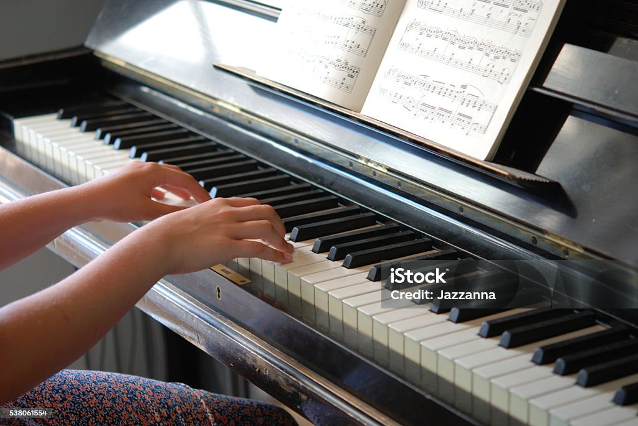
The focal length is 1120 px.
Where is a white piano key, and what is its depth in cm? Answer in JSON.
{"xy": [503, 354], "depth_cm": 93.1}
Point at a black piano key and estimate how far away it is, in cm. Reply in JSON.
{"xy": [546, 329], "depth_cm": 95.2}
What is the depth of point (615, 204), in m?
0.992
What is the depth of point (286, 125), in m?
1.296
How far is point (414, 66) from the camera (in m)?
1.132
